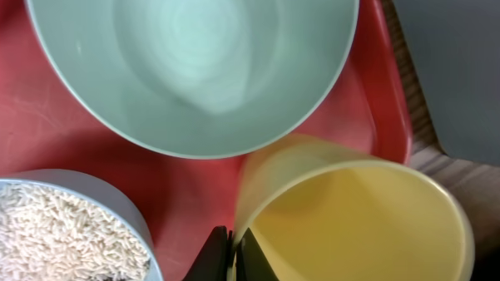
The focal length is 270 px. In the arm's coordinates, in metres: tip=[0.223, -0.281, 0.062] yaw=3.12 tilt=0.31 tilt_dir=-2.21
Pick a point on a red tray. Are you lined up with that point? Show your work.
Red tray: pixel (32, 130)
Where the gripper would land: (211, 177)
Error right in the picture ≈ -0.093 m
Error up in the picture ≈ 0.030 m
Picture right, in the arm's axes = (cos(yaw), sin(yaw)) = (cos(3.12), sin(3.12)) = (-1.000, 0.022)
Picture up, in the arm's axes = (-sin(yaw), cos(yaw)) = (-0.022, -1.000)
Move = error right · picture right + error up · picture up = -0.093 · (-1.000, 0.022) + 0.030 · (-0.022, -1.000) = (0.092, -0.032) m
New position = tip + move = (0.223, -0.281) + (0.092, -0.032) = (0.315, -0.313) m
Distance to move = √(0.092² + (-0.032)²) = 0.097 m
Lined up (within 0.02 m)? 0.097 ≥ 0.02, so no
